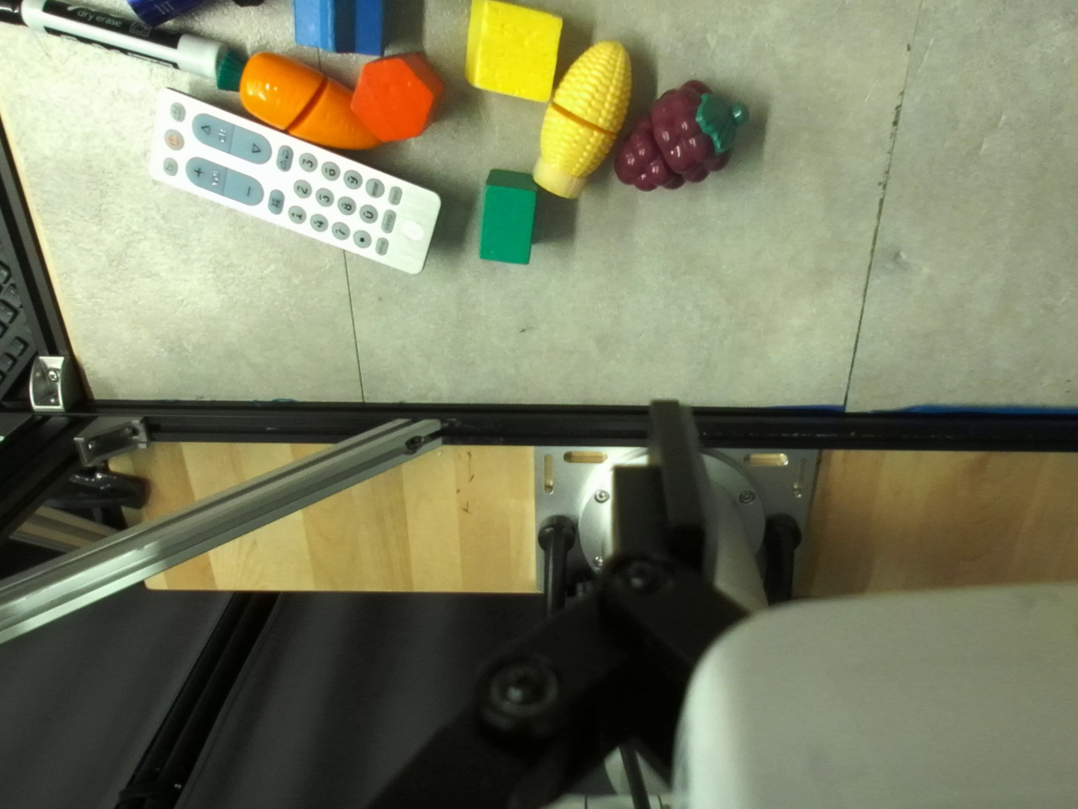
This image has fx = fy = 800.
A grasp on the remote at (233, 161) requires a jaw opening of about 2 in.
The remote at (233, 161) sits 16 in from the camera.
